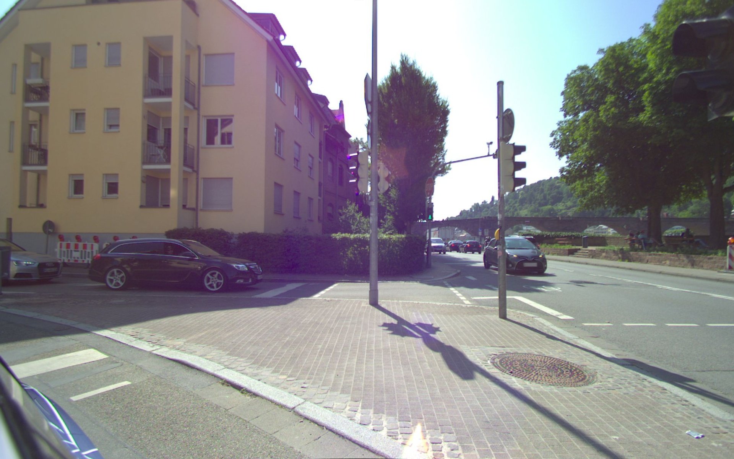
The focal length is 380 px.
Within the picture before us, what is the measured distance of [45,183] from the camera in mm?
18153

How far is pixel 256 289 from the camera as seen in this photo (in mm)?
11472

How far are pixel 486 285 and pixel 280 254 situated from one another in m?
7.91

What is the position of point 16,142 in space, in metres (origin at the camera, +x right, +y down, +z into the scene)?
(-15.25, -3.71, 16.88)

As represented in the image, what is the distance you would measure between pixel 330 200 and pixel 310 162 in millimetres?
5763

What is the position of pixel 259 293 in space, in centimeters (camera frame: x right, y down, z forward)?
(-277, 174, 1038)

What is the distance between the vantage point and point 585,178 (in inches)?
1135

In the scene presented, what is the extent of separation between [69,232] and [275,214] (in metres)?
8.73

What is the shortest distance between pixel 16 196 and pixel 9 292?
387 inches

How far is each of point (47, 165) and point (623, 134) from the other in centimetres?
3216

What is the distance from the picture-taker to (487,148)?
55.4ft

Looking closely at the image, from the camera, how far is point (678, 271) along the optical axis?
16.6 m

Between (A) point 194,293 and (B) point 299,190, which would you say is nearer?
(A) point 194,293

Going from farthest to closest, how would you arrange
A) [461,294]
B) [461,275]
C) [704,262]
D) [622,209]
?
1. [622,209]
2. [704,262]
3. [461,275]
4. [461,294]

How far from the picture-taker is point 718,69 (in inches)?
86.4

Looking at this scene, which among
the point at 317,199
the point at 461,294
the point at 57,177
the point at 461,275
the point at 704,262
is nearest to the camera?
the point at 461,294

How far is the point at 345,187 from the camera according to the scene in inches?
1372

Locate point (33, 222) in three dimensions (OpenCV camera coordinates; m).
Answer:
(-14.41, -0.22, 16.73)

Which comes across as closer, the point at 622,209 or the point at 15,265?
the point at 15,265

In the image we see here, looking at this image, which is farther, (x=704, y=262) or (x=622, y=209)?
(x=622, y=209)

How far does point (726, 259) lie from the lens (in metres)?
17.1

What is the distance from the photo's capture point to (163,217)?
52.5ft

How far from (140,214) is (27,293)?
6924 millimetres
